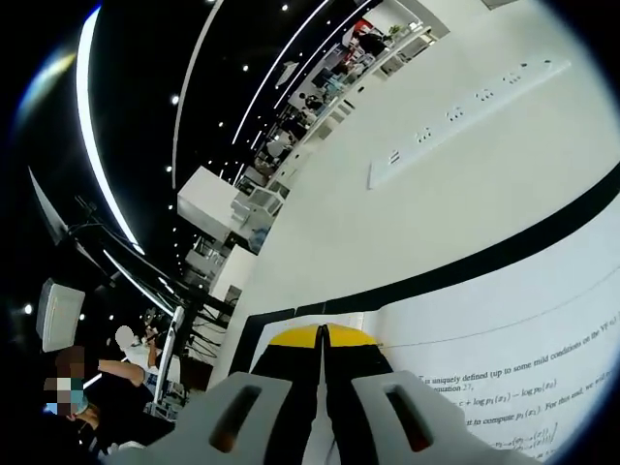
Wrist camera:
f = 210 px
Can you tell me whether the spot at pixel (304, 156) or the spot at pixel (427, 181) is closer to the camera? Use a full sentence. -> For the spot at pixel (304, 156) versus the spot at pixel (427, 181), closer to the camera is the spot at pixel (427, 181).
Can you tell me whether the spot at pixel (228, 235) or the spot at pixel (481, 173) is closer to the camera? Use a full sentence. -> For the spot at pixel (228, 235) versus the spot at pixel (481, 173), closer to the camera is the spot at pixel (481, 173).
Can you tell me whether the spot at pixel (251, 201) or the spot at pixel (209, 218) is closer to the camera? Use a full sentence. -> For the spot at pixel (251, 201) versus the spot at pixel (209, 218), closer to the camera is the spot at pixel (251, 201).
